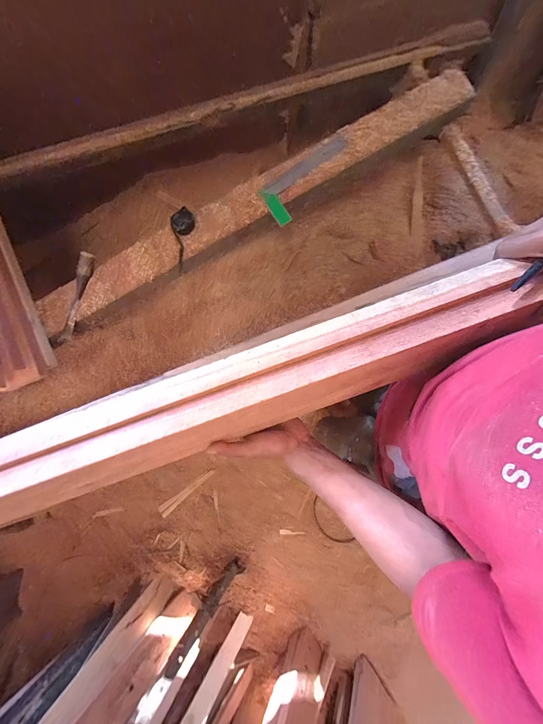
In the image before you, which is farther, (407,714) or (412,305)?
(407,714)

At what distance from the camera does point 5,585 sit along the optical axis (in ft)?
3.471

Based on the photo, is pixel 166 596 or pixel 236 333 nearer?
pixel 236 333

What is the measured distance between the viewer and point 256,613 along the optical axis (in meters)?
1.195

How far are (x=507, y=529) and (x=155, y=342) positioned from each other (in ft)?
3.519

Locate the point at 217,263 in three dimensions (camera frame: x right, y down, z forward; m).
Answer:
(-0.185, -0.337, 0.953)

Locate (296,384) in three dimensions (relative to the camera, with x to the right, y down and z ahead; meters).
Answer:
(0.029, 0.027, 0.325)

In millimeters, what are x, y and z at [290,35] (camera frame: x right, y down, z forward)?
(69, -1188, 1013)

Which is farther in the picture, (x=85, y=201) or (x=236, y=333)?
(x=85, y=201)

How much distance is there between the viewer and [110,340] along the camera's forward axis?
107.5 centimetres

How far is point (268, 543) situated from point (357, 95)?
6.146 feet

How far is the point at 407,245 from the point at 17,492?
1.394 m

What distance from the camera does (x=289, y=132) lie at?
1.282 metres

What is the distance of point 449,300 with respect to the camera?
329 millimetres

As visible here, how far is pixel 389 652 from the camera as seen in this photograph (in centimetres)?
119.8

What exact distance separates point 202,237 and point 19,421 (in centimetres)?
99.4

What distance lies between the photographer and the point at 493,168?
1.098m

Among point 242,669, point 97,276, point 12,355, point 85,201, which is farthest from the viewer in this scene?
point 85,201

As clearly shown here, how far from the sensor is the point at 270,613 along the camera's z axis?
121.2 cm

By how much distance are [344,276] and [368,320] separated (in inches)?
35.34

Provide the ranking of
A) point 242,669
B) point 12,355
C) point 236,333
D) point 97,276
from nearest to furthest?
1. point 12,355
2. point 97,276
3. point 236,333
4. point 242,669

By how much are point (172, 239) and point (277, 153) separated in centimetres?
92.4

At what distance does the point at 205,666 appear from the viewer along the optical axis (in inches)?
39.88
